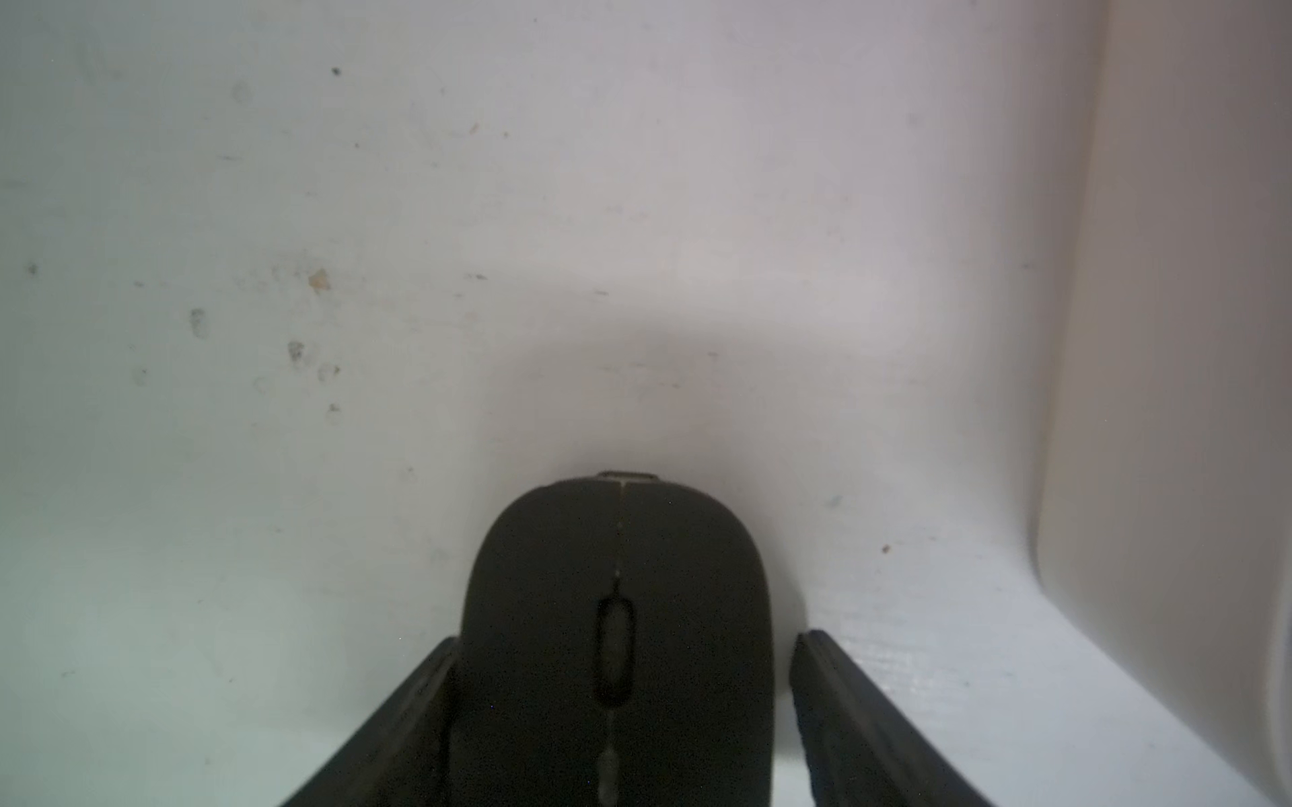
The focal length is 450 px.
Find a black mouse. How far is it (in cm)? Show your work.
Position in the image: (581, 612)
Edges: (459, 639), (772, 639)
Apparent size = 772 - 459 = 313 px
True size: about 5.3 cm
Distance = focal length * true size / apparent size = 450 * 5.3 / 313 = 7.6 cm
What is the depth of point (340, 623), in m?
0.098
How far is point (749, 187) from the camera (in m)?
0.088
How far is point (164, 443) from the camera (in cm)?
9.6
